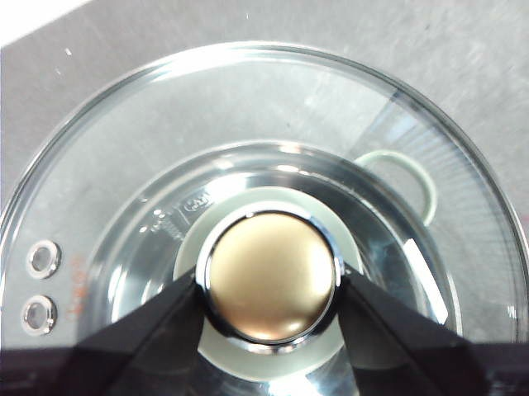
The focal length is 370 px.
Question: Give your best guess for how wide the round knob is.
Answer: 1.4 inches

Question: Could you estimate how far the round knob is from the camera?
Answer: 4.2 inches

